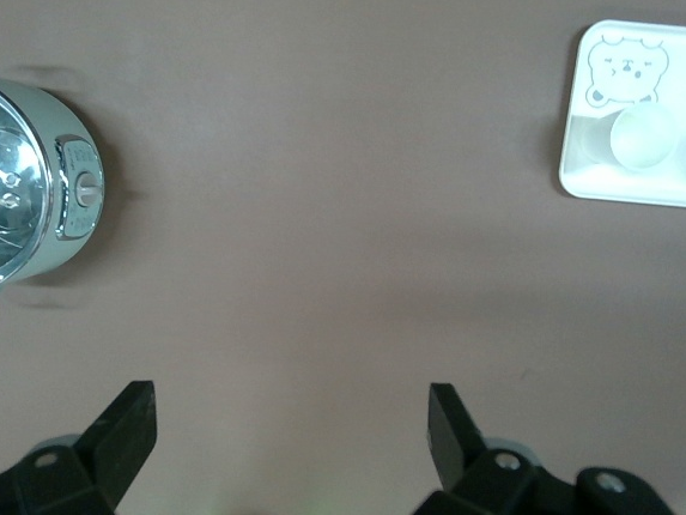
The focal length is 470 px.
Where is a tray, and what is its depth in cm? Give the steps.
Position in the image: (635, 186)
Opposite edges: (628, 201), (644, 23)
Size in pixels = √((644 - 628)² + (201 - 23)²) = 179 px
Actual size ≈ 22.2 cm
Distance = focal length · actual size / size in pixels = 470 · 22.2 / 179 = 58.3 cm
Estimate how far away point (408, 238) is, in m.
0.625
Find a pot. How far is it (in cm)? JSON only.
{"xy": [6, 192], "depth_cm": 53.0}
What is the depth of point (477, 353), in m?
0.646
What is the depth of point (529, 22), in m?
0.583
